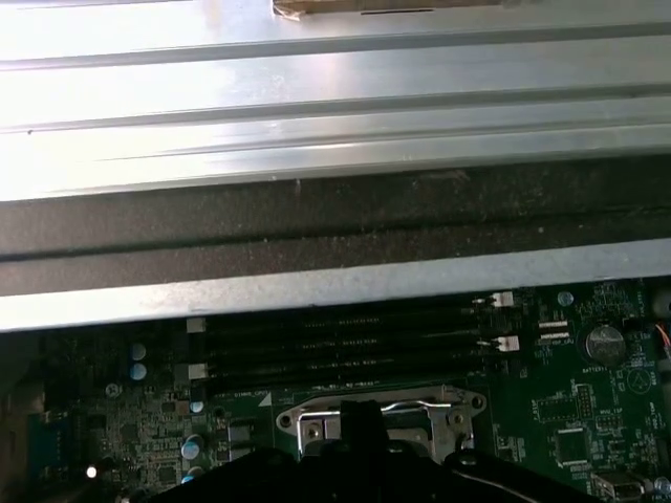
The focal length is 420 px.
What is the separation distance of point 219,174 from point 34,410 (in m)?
0.143

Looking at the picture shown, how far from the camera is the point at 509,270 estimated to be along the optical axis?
61 mm

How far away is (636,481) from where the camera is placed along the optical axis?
19.2 cm

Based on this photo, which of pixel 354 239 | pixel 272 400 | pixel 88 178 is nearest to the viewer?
pixel 354 239

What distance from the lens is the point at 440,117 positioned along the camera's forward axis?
24.2cm

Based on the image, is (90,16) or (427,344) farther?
(90,16)

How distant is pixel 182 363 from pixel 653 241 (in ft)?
0.632

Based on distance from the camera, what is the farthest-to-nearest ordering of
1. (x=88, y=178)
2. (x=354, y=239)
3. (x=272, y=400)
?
(x=88, y=178), (x=272, y=400), (x=354, y=239)

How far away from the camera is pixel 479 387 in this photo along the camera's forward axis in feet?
0.670

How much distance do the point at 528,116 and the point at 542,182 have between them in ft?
0.700

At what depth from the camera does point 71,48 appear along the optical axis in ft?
0.788

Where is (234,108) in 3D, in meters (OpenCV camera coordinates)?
(-0.059, -0.086, 0.240)

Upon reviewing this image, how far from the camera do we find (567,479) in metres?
0.201

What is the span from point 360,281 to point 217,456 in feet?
0.573

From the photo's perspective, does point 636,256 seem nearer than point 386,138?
Yes

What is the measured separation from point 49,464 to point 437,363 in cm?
18.7

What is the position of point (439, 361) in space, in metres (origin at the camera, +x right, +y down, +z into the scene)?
(0.051, 0.051, 0.203)

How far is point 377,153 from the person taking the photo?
0.787 ft

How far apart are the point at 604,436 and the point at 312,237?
0.717ft

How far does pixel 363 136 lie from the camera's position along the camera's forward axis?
0.790ft

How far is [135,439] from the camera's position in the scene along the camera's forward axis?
0.644 ft

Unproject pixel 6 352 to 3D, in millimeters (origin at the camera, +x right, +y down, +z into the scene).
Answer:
(-126, 37, 157)
